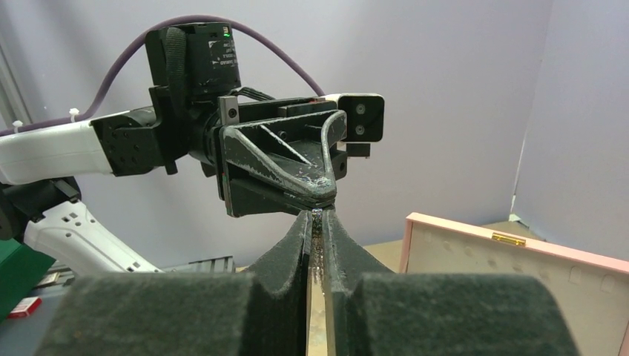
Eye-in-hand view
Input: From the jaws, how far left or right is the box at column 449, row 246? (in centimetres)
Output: 15.7 to the right
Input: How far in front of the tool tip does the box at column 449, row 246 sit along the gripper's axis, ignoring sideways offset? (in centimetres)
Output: 10.0
